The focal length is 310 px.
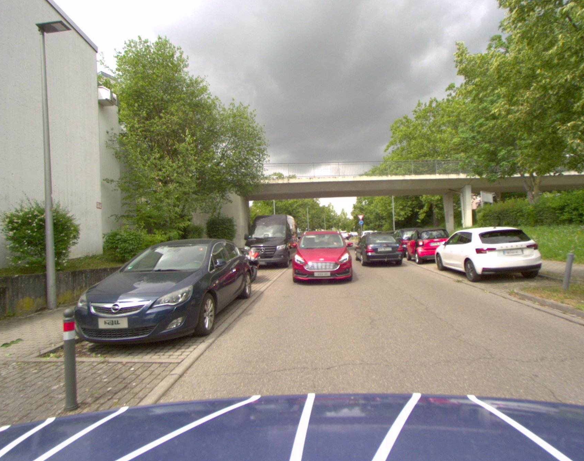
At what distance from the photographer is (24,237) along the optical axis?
268 inches

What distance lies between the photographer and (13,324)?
6.24m

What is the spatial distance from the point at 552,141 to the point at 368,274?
305 inches

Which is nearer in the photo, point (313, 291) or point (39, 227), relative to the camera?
point (39, 227)

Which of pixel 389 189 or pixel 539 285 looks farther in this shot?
pixel 389 189

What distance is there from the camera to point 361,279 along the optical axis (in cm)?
1060

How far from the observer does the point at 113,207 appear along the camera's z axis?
14593 mm

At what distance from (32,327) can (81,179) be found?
5922 millimetres

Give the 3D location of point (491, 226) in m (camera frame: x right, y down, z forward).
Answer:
(12.54, -0.24, 18.62)

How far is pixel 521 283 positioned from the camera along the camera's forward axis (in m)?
8.08

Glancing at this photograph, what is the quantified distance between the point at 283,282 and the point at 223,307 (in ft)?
17.2

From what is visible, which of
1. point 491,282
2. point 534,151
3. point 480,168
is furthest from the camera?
point 480,168

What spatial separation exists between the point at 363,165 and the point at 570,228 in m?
14.1

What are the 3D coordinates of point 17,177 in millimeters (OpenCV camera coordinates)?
(-6666, -1291, 8177)

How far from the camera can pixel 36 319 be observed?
657 cm

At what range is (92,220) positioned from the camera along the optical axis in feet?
36.0

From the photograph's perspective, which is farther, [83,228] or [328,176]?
[328,176]

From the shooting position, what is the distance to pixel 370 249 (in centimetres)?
1248

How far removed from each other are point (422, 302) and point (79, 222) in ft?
34.0

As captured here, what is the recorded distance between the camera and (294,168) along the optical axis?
24.5 meters

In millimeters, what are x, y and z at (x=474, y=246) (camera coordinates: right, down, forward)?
(5044, 442, 8221)

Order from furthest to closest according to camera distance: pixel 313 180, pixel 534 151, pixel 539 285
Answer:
pixel 313 180
pixel 539 285
pixel 534 151

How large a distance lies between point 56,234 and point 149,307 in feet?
14.8
